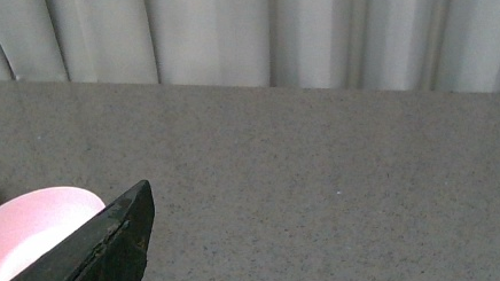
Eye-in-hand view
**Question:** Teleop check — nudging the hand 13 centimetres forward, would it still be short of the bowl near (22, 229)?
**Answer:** Yep

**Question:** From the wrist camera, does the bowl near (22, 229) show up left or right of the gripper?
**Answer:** Left

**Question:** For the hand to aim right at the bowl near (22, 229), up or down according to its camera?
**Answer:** Down

